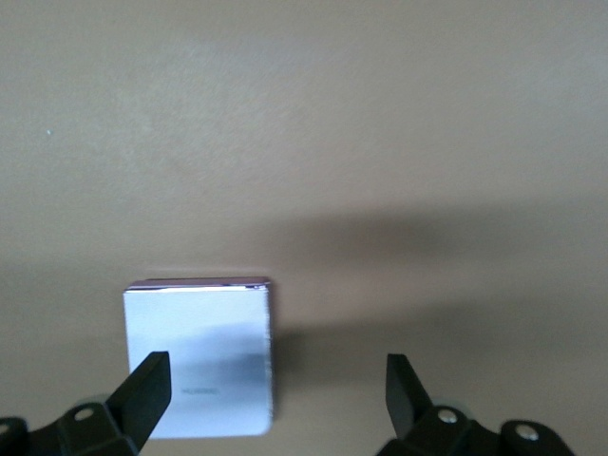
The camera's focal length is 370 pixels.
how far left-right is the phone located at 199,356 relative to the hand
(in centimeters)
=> left 4.4 cm
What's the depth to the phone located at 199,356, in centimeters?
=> ~18.8 cm
